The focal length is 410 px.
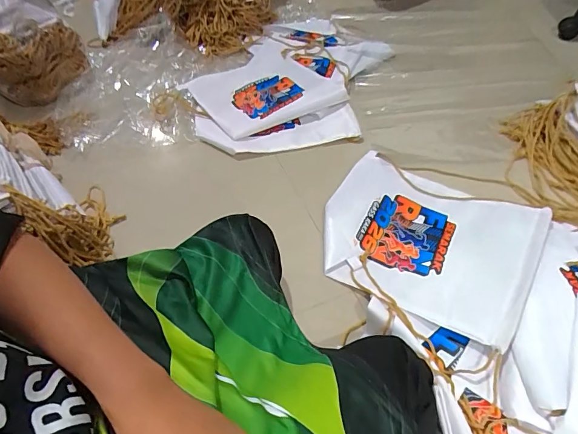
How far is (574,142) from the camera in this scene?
0.87 m

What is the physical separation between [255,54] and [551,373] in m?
0.98

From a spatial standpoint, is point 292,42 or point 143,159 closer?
point 143,159

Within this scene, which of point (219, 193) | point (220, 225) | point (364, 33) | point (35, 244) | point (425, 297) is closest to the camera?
point (35, 244)

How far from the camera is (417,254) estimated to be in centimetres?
73.9

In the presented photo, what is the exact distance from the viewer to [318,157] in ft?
2.96

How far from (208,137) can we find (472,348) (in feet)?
2.28

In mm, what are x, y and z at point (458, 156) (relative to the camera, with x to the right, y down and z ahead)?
(380, -135, 908)

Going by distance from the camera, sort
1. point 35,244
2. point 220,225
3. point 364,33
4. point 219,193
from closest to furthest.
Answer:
point 35,244 < point 220,225 < point 219,193 < point 364,33

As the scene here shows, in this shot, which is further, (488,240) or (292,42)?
(292,42)

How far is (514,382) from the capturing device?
580 mm

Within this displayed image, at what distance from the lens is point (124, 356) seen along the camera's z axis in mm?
335

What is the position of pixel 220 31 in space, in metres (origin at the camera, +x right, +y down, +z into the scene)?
(-0.188, -0.511, 1.121)

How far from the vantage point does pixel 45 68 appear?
97.9 centimetres

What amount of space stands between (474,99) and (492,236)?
45.3cm

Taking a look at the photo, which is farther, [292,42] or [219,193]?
[292,42]

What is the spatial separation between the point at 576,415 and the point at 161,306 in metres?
0.56

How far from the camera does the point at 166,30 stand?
103.3cm

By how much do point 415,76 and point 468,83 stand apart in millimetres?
141

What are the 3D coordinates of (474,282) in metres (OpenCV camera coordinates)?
(0.309, 0.108, 0.677)

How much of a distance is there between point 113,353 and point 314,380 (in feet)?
0.79

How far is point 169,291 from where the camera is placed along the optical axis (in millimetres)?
517

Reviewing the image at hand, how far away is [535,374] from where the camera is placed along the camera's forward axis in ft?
1.89
